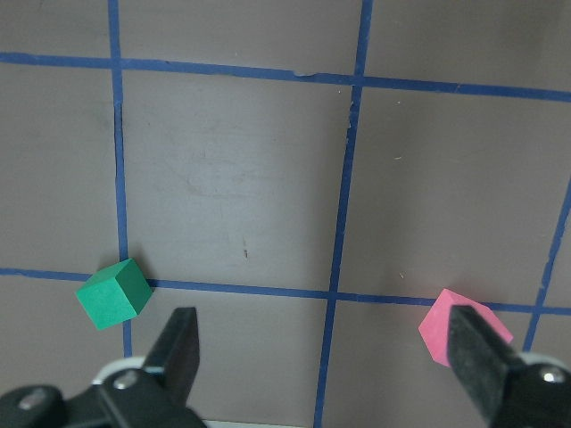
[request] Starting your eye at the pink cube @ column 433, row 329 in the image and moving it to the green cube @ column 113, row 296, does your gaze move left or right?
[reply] left
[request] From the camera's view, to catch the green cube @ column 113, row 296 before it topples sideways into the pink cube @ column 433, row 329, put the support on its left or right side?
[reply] right
